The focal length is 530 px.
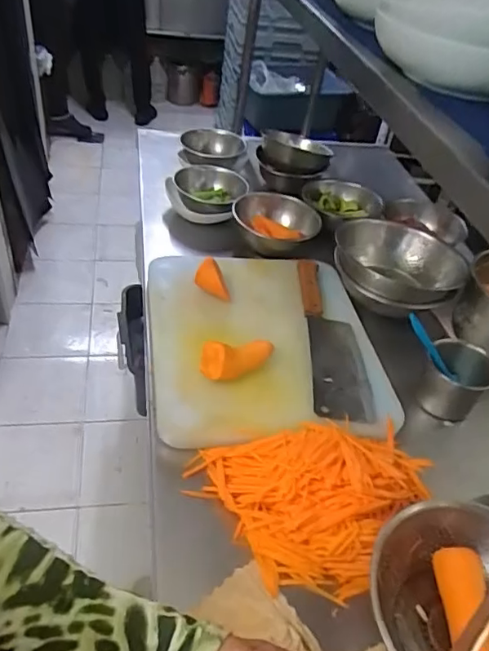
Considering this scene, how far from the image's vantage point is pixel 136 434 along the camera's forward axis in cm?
160.2

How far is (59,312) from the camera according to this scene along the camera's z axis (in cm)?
200.5

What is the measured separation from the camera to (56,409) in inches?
65.62

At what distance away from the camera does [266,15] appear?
2.186 metres

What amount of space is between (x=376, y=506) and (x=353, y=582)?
8.6 cm

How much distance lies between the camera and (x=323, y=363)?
78.1 cm

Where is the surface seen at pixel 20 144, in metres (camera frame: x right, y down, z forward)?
(-0.999, -0.803, 2.336)

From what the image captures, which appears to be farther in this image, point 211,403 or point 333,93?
point 333,93

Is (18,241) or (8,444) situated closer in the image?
(8,444)

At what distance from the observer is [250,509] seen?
0.611 metres

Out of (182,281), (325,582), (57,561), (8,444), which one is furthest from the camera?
(8,444)

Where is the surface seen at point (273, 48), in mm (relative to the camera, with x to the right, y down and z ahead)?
(136, -1293, 2514)

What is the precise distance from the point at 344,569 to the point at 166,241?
2.237 feet

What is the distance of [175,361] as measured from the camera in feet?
2.589

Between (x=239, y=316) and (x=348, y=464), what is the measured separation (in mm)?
314

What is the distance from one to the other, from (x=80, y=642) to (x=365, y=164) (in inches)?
56.03

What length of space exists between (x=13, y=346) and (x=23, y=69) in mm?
1224

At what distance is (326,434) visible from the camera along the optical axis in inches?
26.29

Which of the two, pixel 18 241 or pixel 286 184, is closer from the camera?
pixel 286 184

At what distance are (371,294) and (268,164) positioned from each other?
44.8 cm

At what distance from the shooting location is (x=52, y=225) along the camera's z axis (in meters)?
2.278

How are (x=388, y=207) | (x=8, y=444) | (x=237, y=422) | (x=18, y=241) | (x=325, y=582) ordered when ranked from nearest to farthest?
(x=325, y=582)
(x=237, y=422)
(x=388, y=207)
(x=8, y=444)
(x=18, y=241)

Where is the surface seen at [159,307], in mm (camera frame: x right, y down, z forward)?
(-138, -29, 850)
